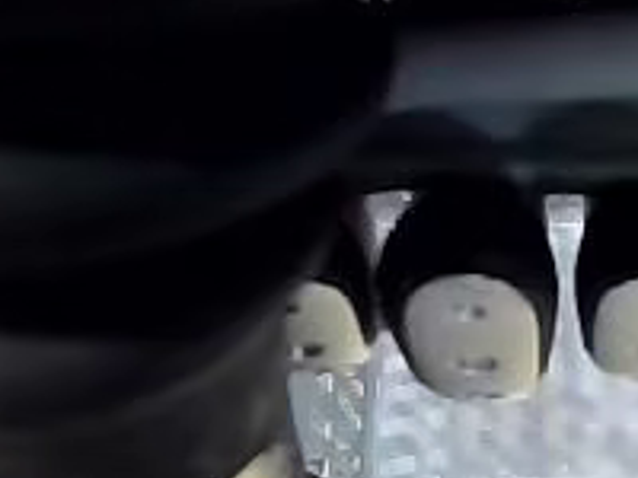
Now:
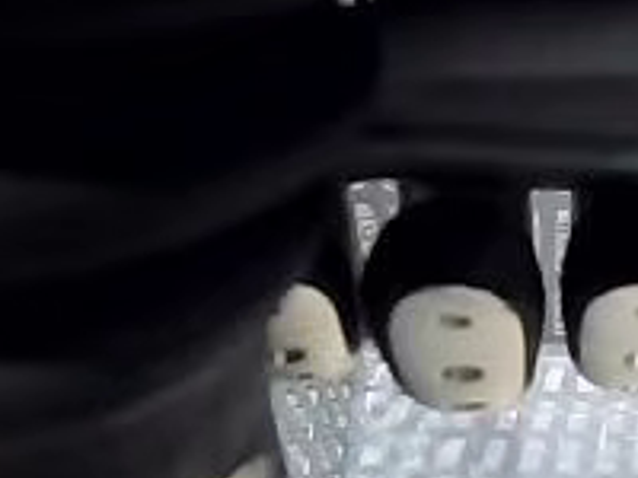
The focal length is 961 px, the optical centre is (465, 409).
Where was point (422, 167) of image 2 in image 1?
on the gripper
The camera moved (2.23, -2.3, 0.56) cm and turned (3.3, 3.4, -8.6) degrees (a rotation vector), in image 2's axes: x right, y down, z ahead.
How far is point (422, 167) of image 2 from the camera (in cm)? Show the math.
In image 1: it moves with the camera, so can't triangulate
Depth by eye ≈ 8.3 cm
